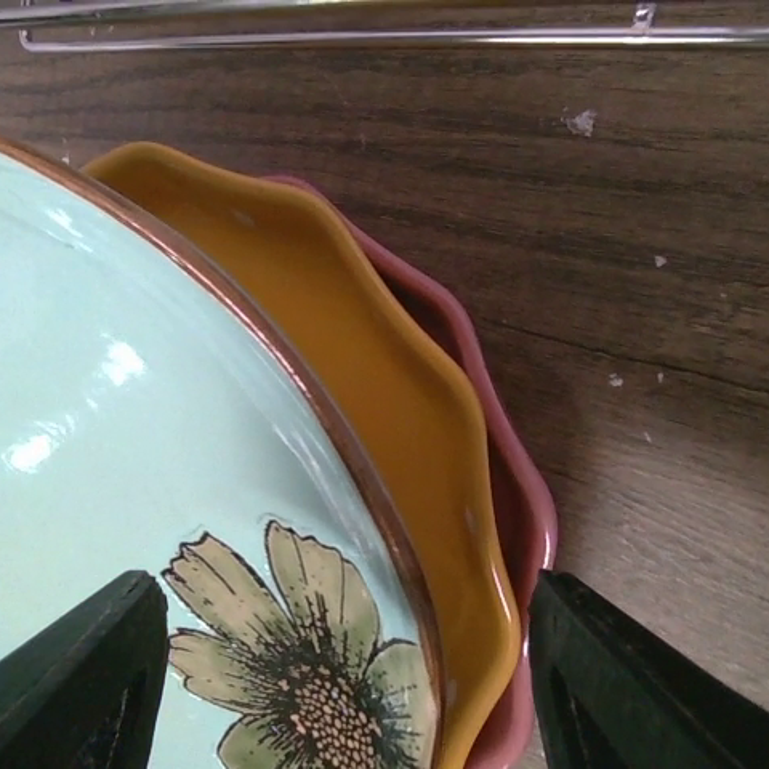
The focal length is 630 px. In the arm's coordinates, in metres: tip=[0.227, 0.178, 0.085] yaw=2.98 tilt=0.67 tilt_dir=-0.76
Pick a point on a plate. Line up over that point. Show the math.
Plate: pixel (282, 244)
Where the gripper would land: (397, 577)
Offset right in the picture ≈ -0.042 m
Offset up in the picture ≈ 0.062 m
Picture right, in the arm's axes = (cos(yaw), sin(yaw)) = (cos(2.98), sin(2.98)) = (-0.987, 0.161)
Picture up, in the arm's axes = (-sin(yaw), cos(yaw)) = (-0.161, -0.987)
Move = offset right · picture right + offset up · picture up = -0.042 · (-0.987, 0.161) + 0.062 · (-0.161, -0.987) = (0.031, -0.068) m
Target = tip + move = (0.227, 0.178) + (0.031, -0.068) = (0.258, 0.110) m
Distance to move = √(0.031² + (-0.068)²) = 0.075 m
Lined up before the move (within 0.02 m)? 0.075 ≥ 0.02, so no
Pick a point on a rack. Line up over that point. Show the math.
Rack: pixel (638, 28)
Where the gripper would land: (397, 577)
Offset right in the picture ≈ 0.027 m
Offset up in the picture ≈ 0.107 m
Picture right, in the arm's axes = (cos(yaw), sin(yaw)) = (cos(2.98), sin(2.98)) = (-0.987, 0.161)
Picture up, in the arm's axes = (-sin(yaw), cos(yaw)) = (-0.161, -0.987)
Move = offset right · picture right + offset up · picture up = 0.027 · (-0.987, 0.161) + 0.107 · (-0.161, -0.987) = (-0.044, -0.101) m
Target = tip + move = (0.227, 0.178) + (-0.044, -0.101) = (0.183, 0.077) m
Distance to move = √((-0.044)² + (-0.101)²) = 0.110 m
Lined up before the move (within 0.02 m)? 0.110 ≥ 0.02, so no
